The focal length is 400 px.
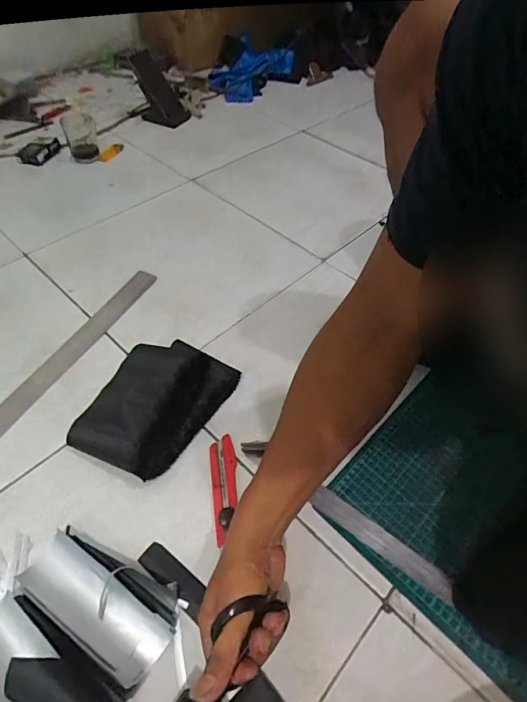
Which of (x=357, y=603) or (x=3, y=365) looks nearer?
(x=357, y=603)

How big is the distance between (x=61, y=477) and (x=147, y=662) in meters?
0.225

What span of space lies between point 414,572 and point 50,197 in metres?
1.032

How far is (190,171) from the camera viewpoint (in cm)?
92.2

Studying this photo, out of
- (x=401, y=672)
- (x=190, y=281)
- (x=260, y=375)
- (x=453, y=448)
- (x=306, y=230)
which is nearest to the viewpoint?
(x=401, y=672)

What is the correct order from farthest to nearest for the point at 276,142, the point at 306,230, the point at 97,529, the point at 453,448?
the point at 276,142
the point at 306,230
the point at 453,448
the point at 97,529

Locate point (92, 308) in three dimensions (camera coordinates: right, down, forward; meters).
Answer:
(-0.285, -0.070, 0.673)

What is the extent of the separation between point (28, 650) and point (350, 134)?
3.882ft

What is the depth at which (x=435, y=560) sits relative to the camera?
45.3 centimetres

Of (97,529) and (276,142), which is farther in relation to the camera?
(276,142)

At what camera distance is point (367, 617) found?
0.422 metres

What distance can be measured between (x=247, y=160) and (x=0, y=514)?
2.979 feet

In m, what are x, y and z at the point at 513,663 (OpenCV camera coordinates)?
(0.245, 0.307, 0.396)

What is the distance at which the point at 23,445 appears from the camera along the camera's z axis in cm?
51.1

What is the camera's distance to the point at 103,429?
0.507 m

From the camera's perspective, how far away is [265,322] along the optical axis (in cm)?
68.2

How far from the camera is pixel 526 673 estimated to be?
391 millimetres

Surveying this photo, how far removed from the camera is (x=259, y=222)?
32.94 inches

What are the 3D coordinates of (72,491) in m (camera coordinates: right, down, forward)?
(-0.229, 0.169, 0.483)

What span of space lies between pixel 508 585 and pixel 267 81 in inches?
59.29

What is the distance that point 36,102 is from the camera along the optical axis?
42.44 inches

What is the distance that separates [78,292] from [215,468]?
40.3 centimetres

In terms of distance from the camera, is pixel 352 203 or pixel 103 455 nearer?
pixel 103 455
